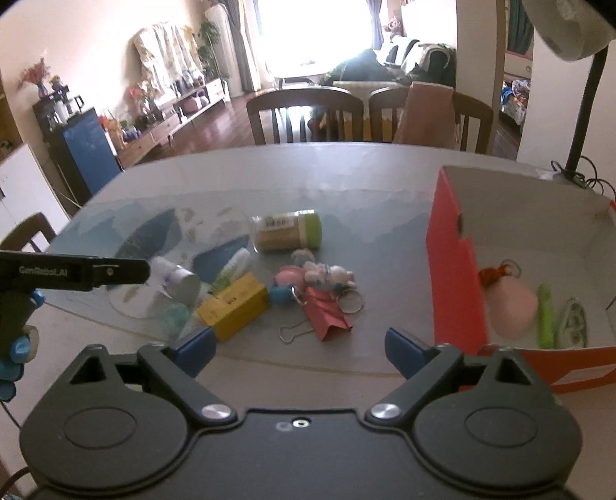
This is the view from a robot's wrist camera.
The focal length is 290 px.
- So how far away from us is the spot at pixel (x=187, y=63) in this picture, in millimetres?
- Somewhere near 2959 millimetres.
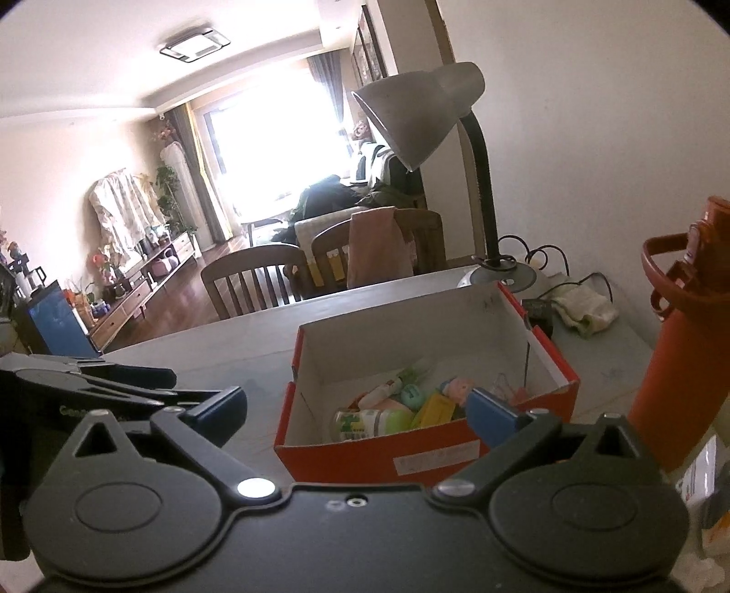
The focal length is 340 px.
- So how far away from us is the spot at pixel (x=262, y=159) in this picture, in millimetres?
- Somewhere near 4354 millimetres.
